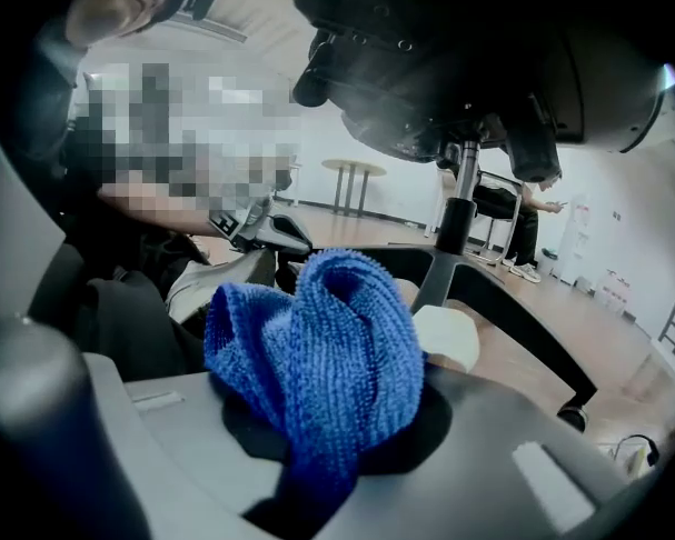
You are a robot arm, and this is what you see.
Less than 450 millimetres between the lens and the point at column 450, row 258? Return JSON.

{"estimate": true}

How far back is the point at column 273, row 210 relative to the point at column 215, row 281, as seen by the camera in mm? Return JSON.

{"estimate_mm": 87}

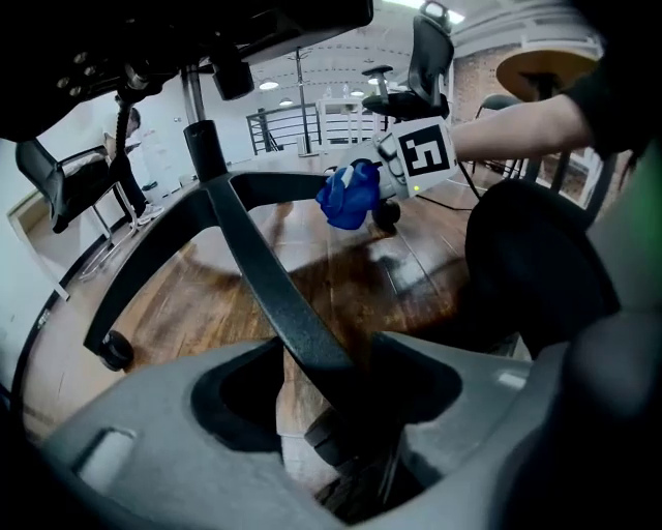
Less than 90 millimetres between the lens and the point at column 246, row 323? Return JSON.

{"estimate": false}

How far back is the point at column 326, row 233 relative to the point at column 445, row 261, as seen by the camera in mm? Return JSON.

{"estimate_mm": 87}

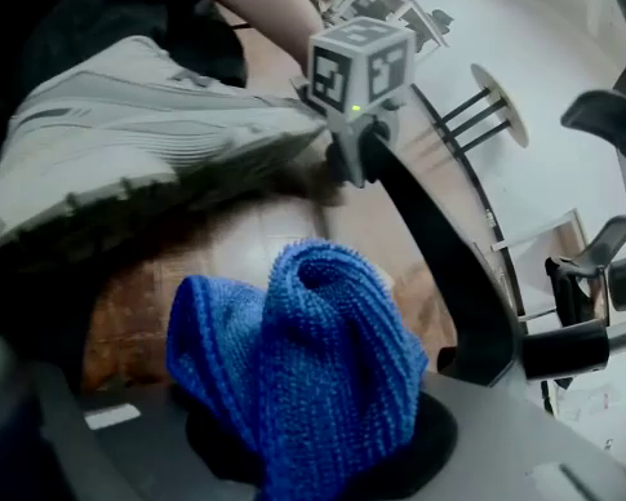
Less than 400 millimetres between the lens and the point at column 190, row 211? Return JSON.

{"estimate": true}

